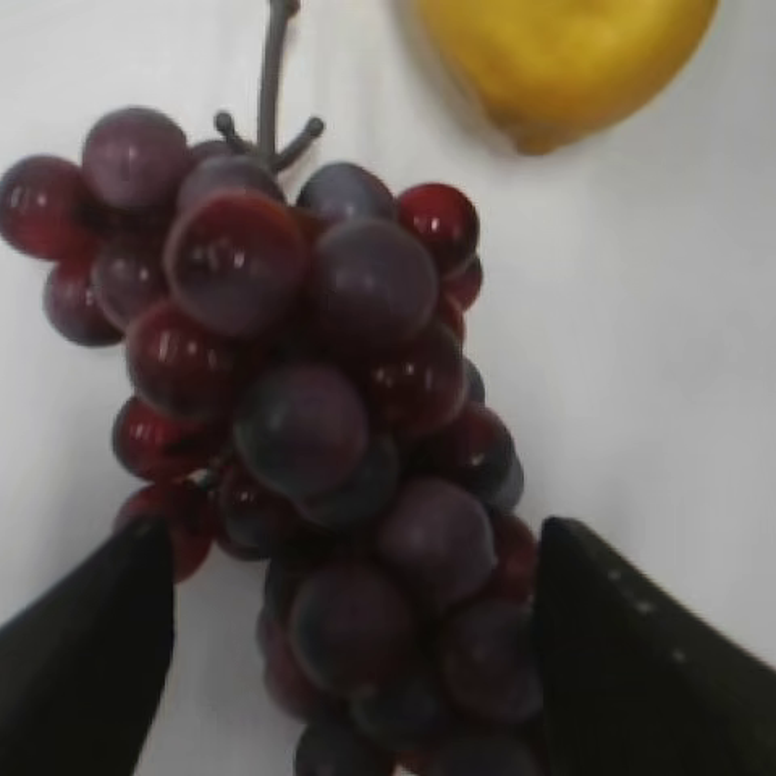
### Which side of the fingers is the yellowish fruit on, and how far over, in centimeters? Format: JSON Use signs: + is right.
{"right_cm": 3.5}

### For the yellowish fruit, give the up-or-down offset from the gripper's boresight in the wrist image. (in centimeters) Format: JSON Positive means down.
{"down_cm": -7.0}

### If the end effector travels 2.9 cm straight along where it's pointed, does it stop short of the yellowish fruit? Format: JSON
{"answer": true}

